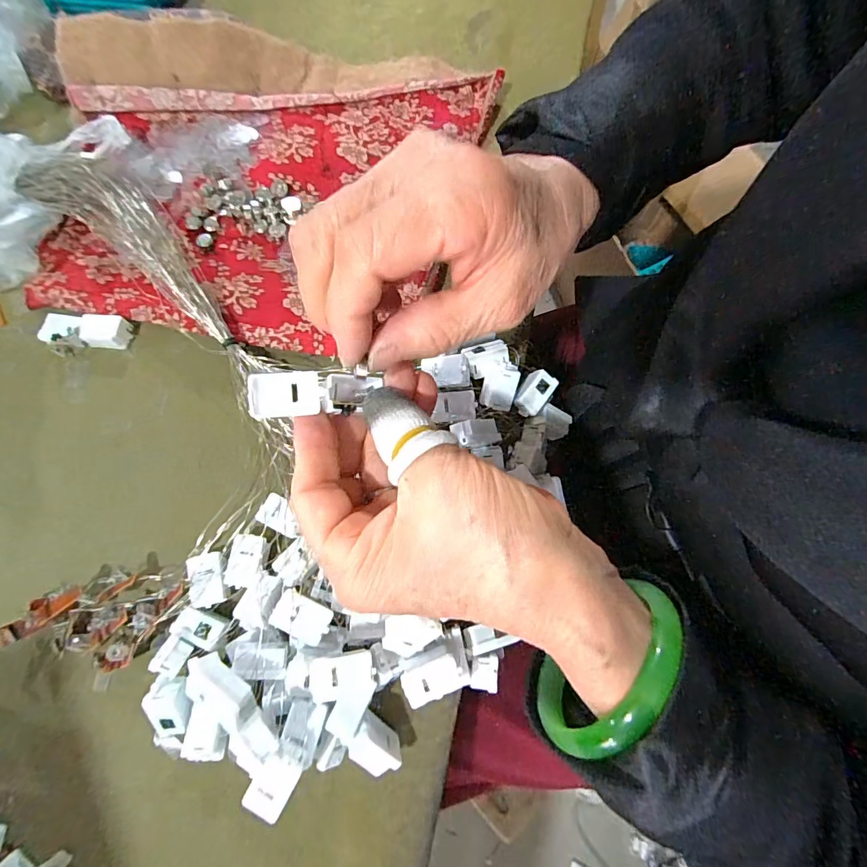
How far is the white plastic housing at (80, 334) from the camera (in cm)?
28.5
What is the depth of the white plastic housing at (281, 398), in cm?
18.1
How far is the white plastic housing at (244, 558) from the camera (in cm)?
24.3
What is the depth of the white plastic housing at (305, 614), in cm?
21.9
